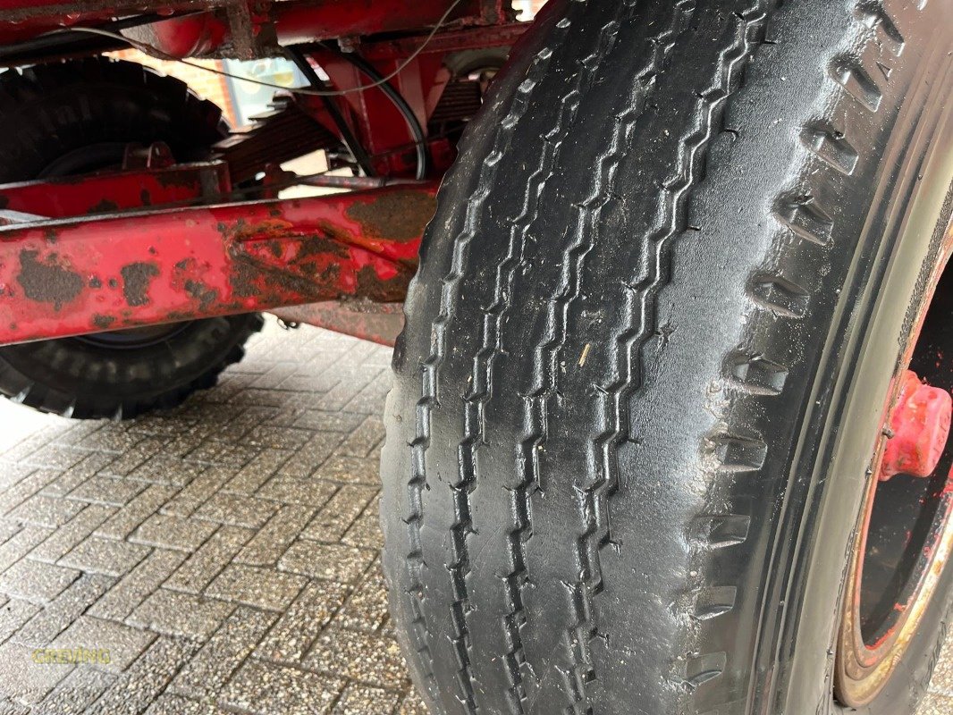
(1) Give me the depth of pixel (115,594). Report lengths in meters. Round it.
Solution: 2.49 meters.
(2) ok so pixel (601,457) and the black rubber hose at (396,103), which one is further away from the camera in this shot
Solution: The black rubber hose at (396,103).
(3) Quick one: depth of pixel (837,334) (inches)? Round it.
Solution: 59 inches.
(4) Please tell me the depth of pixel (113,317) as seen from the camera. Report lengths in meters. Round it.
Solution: 1.98 meters.
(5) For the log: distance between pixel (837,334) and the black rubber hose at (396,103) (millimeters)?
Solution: 1327 millimeters.
